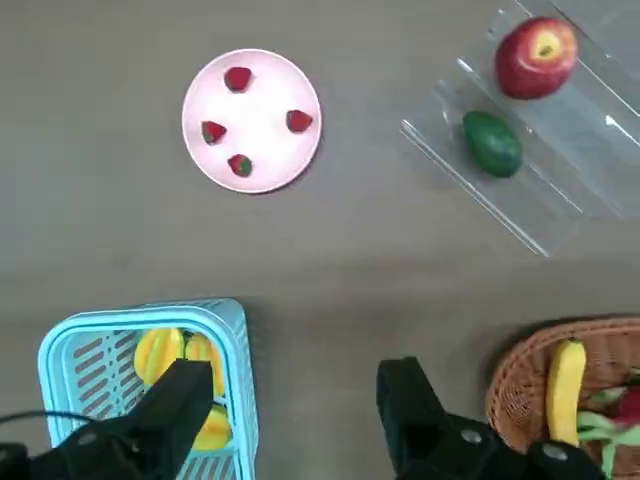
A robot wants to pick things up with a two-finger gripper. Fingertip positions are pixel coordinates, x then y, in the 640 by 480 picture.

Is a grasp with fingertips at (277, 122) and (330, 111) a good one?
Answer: Yes

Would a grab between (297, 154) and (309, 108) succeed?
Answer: No

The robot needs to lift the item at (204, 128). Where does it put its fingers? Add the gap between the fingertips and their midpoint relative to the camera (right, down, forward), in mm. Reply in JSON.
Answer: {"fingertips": [[179, 112], [234, 132]], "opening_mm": 87, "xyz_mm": [-170, -178, 564]}

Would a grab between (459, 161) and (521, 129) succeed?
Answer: Yes

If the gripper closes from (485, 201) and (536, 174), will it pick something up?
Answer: No

